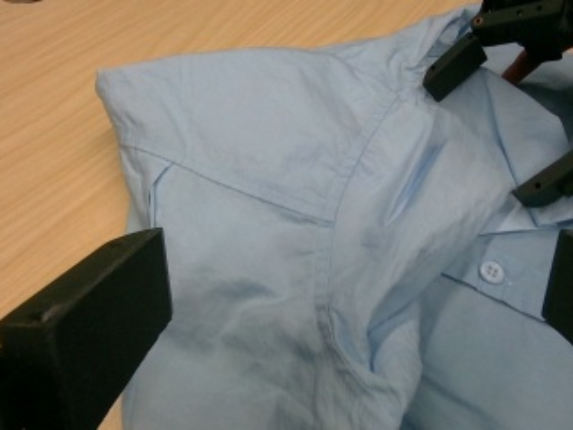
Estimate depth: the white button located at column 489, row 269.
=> approximately 6.8in
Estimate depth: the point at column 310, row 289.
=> approximately 6.0in
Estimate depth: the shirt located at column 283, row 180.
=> approximately 6.9in
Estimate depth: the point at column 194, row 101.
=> approximately 7.7in
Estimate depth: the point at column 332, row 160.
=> approximately 7.2in
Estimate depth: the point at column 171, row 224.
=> approximately 6.6in
